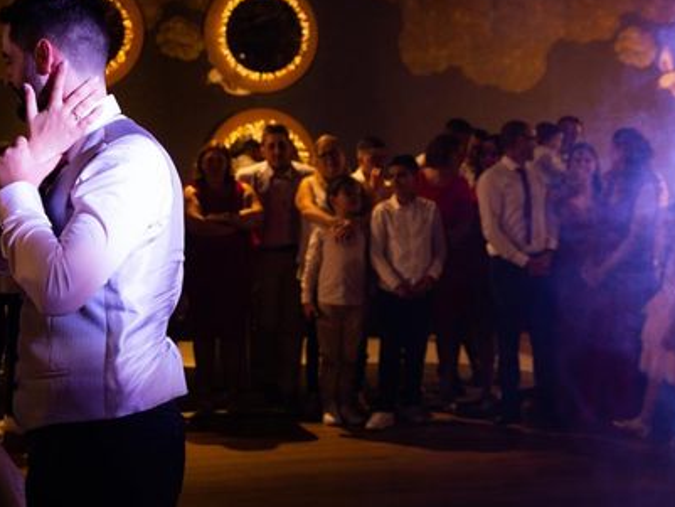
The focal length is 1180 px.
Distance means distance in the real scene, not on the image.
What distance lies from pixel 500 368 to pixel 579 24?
5.54 meters

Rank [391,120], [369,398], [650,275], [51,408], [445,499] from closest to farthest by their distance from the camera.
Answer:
[51,408] < [445,499] < [650,275] < [369,398] < [391,120]

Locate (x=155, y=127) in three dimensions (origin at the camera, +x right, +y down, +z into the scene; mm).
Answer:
(-1582, -1098, 10209)

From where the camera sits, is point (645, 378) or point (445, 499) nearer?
point (445, 499)

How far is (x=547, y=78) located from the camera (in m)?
11.1

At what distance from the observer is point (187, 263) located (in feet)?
22.0

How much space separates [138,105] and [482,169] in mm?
3749

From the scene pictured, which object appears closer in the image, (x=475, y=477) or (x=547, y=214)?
(x=475, y=477)

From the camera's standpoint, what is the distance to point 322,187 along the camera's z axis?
6743 millimetres

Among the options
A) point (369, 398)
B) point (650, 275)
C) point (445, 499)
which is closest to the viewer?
point (445, 499)

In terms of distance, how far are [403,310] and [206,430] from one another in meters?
1.25

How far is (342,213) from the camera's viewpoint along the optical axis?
6.50m

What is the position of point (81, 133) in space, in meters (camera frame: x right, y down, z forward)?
(-0.41, -0.19, 1.88)

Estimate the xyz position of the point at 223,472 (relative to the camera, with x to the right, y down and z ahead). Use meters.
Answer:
(-0.51, 0.97, 5.28)

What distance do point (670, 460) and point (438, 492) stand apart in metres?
1.30

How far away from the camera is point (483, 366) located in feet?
23.0

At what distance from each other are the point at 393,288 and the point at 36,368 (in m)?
4.63

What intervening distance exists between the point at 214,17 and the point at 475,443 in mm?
5559

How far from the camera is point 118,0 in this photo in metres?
10.1

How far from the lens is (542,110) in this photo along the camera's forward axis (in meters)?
11.1

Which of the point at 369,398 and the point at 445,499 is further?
the point at 369,398

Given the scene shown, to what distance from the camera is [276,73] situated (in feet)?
34.4

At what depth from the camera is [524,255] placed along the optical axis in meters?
6.33
